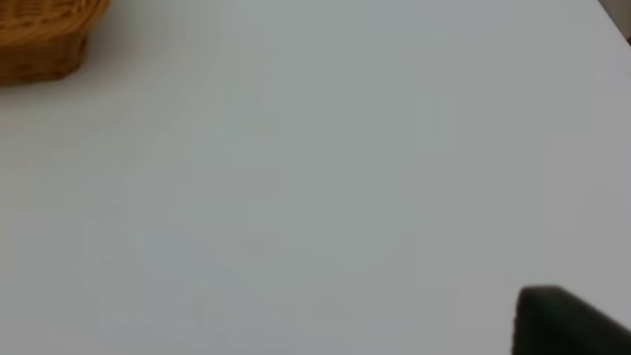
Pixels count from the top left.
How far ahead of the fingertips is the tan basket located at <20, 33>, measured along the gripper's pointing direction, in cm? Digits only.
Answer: 36.7
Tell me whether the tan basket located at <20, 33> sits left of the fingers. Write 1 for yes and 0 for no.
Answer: 1
